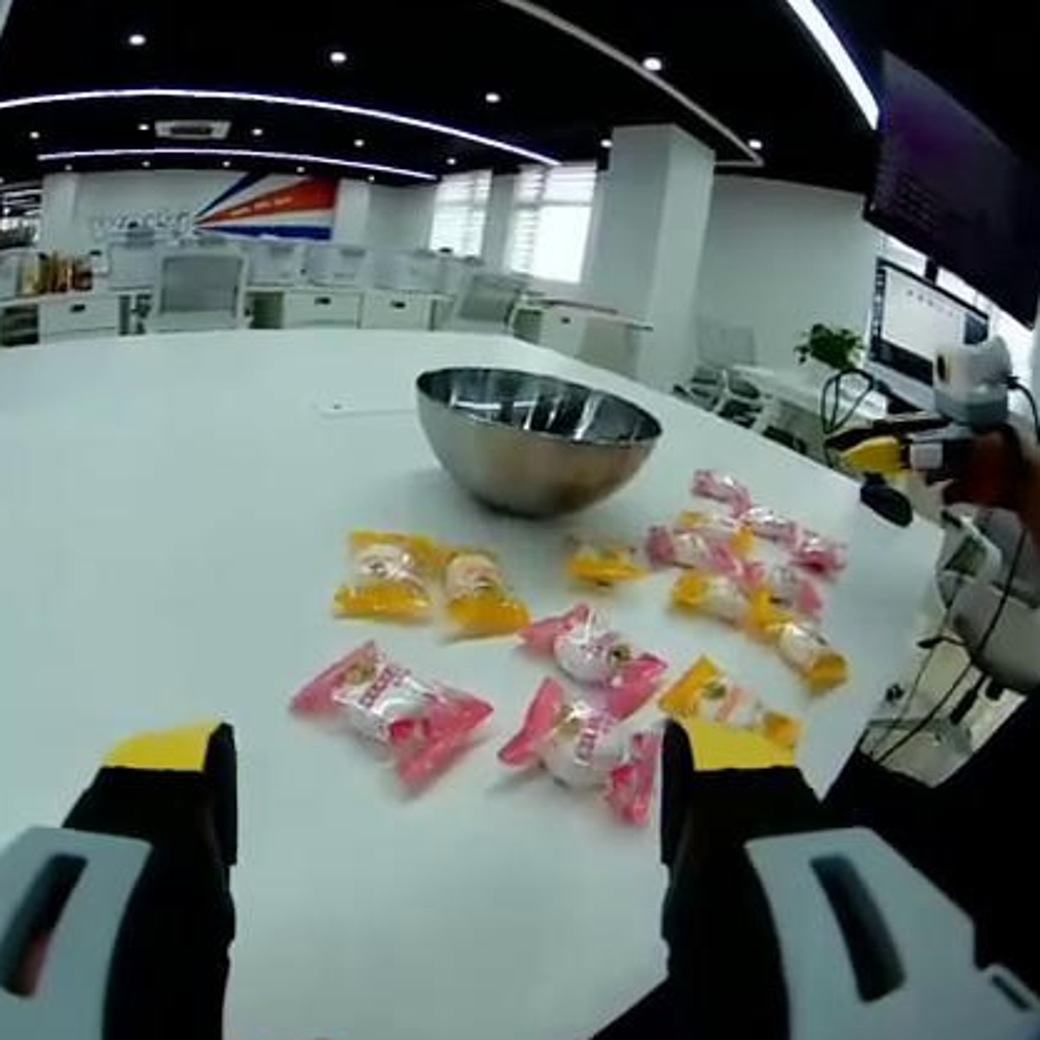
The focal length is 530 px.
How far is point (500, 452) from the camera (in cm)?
34.1
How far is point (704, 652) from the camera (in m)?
0.28
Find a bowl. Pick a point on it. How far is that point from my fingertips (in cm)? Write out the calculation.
Where the fingertips would meet: at (439, 680), depth: about 12.4 cm
Bowl: at (542, 445), depth: about 32.9 cm
Ahead = object depth - fingertip depth = 32.9 - 12.4 = 20.5 cm
Right of the fingertips: about 6.1 cm
Down from the fingertips: about -7.1 cm
Straight-line distance = sqrt(ahead^2 + right^2 + down^2) = sqrt(20.5^2 + 6.1^2 + (-7.1)^2) = 22.5 cm
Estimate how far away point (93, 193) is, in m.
5.21
